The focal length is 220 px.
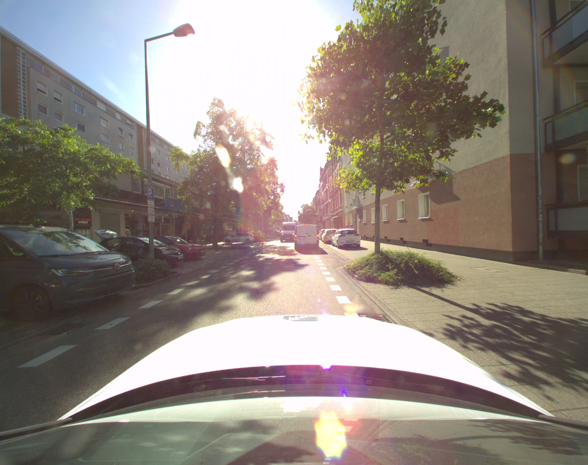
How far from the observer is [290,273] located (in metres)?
7.98

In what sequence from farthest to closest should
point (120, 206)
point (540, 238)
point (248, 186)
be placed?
point (248, 186), point (120, 206), point (540, 238)

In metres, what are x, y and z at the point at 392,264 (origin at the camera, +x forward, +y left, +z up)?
(6.50, -2.79, -0.96)

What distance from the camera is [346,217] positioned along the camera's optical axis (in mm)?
33099

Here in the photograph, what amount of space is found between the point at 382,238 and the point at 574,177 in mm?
12374

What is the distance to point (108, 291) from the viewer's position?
16.4 ft

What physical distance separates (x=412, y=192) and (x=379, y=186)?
8676mm

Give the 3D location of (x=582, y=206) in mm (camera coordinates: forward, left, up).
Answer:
(6490, -8384, 733)

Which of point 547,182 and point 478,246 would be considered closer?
point 547,182

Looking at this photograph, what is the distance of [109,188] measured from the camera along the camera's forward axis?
25.8 ft

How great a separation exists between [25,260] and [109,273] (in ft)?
4.19

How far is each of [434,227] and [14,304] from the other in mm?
14822

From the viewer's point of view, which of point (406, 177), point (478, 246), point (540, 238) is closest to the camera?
point (406, 177)

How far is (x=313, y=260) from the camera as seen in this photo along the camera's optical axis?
11.2 meters

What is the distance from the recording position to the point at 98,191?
7.61 meters

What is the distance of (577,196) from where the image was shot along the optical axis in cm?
755

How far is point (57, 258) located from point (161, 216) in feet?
56.1

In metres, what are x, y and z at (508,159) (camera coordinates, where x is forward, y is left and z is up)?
(7.51, -7.16, 2.41)

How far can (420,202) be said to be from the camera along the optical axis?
13.0 meters

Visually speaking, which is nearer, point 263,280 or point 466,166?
point 263,280

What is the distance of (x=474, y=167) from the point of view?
8924 mm

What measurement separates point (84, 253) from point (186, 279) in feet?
9.90
